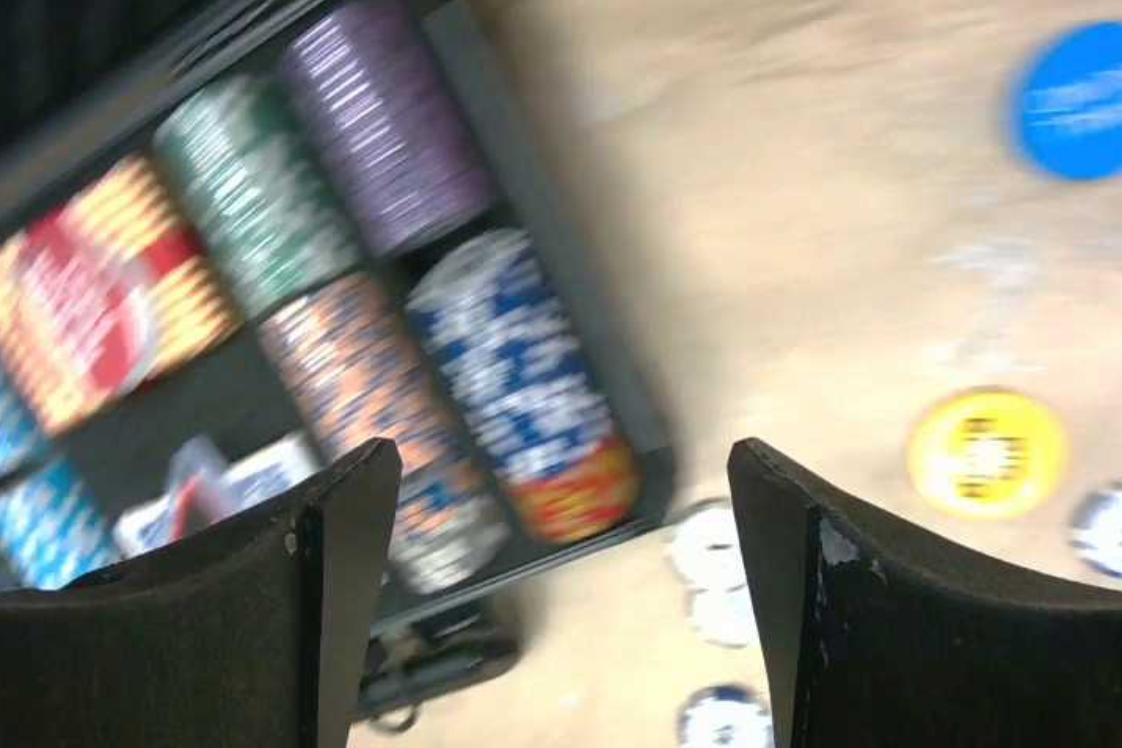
<question>Exceeds 0.03 m in width: the yellow button at (990, 438)?</question>
<answer>Yes.</answer>
<question>What's the distance from my viewpoint to the yellow button at (990, 438)? A rough figure will do.</question>
<answer>Around 0.26 m.</answer>
<question>How far does the camera sit from the blue round button at (1097, 112)? A rough figure will do.</question>
<answer>Around 0.22 m.</answer>
